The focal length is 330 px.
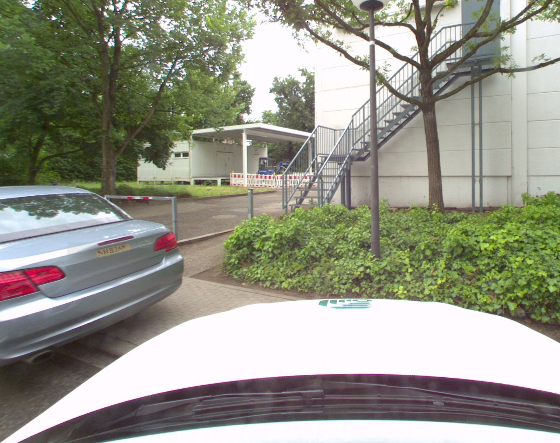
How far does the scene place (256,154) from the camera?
114ft

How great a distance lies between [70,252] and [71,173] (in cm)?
3755

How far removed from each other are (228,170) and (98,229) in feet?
94.5

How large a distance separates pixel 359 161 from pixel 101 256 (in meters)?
8.97

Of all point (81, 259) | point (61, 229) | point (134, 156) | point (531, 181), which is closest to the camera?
point (81, 259)

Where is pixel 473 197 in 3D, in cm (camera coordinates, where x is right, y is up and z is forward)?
(572, 65, 881)

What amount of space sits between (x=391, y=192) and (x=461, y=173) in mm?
2223

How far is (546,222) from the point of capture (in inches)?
140

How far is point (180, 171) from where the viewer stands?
95.4 ft

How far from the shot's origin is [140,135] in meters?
15.9

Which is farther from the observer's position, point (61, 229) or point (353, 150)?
point (353, 150)

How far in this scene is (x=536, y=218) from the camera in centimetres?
387

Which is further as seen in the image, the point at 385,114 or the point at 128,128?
the point at 128,128

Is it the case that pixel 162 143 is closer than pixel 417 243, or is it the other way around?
pixel 417 243

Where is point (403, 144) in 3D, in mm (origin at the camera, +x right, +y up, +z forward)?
(3967, 2370, 9713)

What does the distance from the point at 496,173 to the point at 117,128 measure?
15571mm

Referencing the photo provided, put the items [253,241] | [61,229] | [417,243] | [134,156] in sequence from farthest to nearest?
[134,156]
[253,241]
[417,243]
[61,229]

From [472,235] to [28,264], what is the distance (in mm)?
4095

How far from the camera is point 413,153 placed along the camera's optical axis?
31.4 feet

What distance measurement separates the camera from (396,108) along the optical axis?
9.63m

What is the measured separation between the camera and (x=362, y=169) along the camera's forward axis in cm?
1067

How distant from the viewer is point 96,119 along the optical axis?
625 inches

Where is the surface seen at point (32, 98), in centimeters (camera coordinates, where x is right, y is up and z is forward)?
(-839, 429, 1272)
